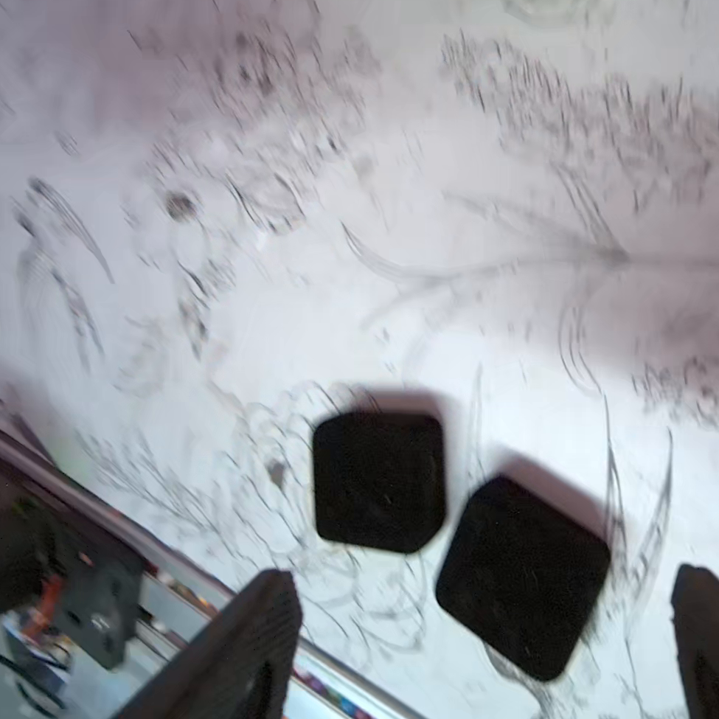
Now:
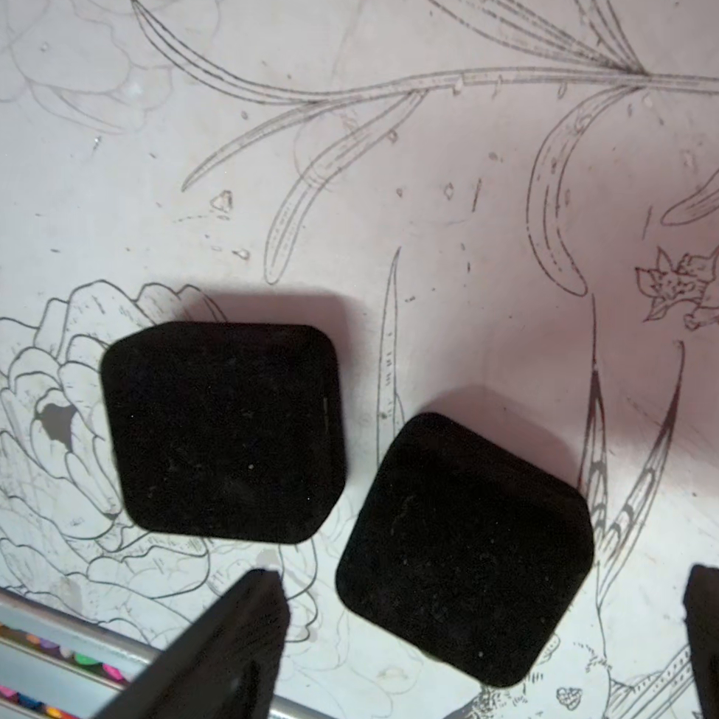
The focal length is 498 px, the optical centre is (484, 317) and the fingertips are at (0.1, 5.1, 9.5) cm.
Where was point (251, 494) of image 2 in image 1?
[386, 516]
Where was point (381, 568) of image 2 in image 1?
[462, 575]
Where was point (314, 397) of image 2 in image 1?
[426, 457]
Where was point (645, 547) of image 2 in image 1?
[660, 592]
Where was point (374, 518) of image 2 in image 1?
[458, 540]
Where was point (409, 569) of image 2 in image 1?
[479, 577]
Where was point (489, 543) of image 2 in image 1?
[531, 564]
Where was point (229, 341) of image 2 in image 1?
[380, 420]
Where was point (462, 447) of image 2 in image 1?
[517, 497]
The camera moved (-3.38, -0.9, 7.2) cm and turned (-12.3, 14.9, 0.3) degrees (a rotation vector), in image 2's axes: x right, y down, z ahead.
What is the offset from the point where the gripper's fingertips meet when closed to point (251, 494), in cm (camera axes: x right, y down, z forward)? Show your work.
In image 1: (386, 516)
Lens distortion: small, but non-square pixels can throw off triangulation
Depth by eye: about 13.3 cm
Right of the camera: about -6.3 cm
Down from the camera: about 4.4 cm
Offset = (right, down, depth) - fingertips = (-6.3, 4.4, 13.3) - (0.1, 5.1, 9.5) = (-6.4, -0.7, 3.8) cm
Is that point where the fingertips would close? no
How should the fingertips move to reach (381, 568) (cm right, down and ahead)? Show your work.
In image 1: (462, 575)
Lens distortion: small
With the camera's turn undone = (462, 575) rotated by (12.3, -14.9, -0.3) degrees = (336, 459)
Parallax in y = 459 - 568 = -109 px
Pixels from centre = 459 - 317 = 142 px
Depth = (focal length * move down - pixels from centre * move ahead) / parallax = (498 * (-0.9) - 142 * 7.2) / (-109) = (-448.2 - 1022.4) / (-109) = -1470.6 / (-109) = 13.5 cm
Right of the camera: about -2.8 cm
Down from the camera: about 6.4 cm
Offset = (right, down, depth) - fingertips = (-2.8, 6.4, 13.5) - (0.1, 5.1, 9.5) = (-2.9, 1.3, 4.0) cm
Is that point where the fingertips would close? no
